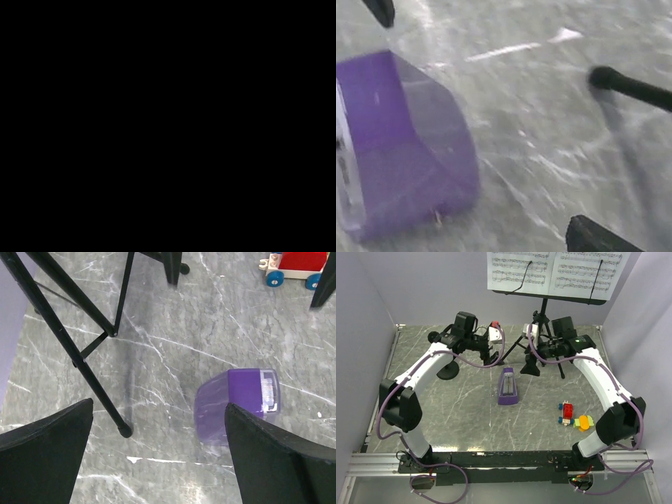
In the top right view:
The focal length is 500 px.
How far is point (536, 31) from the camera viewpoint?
1.383ft

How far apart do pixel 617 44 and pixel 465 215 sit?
0.613ft

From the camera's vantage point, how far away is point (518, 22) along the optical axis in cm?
42.1

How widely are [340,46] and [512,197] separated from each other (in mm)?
184

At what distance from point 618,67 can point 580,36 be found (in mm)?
40

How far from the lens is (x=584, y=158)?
403 millimetres

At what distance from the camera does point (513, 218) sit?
0.385 m

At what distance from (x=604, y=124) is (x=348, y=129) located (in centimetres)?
26.2

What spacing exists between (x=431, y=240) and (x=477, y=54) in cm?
15.3

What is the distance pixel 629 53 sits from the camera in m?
0.427

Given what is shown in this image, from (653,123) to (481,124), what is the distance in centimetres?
13.7

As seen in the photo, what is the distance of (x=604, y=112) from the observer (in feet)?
1.357

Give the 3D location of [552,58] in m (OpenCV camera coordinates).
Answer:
(0.038, -0.054, 0.418)

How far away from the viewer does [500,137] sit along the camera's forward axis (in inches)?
15.66

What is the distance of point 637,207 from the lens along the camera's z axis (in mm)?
400

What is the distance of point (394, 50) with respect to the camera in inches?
15.84

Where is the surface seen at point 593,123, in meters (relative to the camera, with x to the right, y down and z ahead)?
(0.069, -0.001, 0.410)

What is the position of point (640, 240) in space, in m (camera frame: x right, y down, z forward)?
(0.103, 0.089, 0.394)
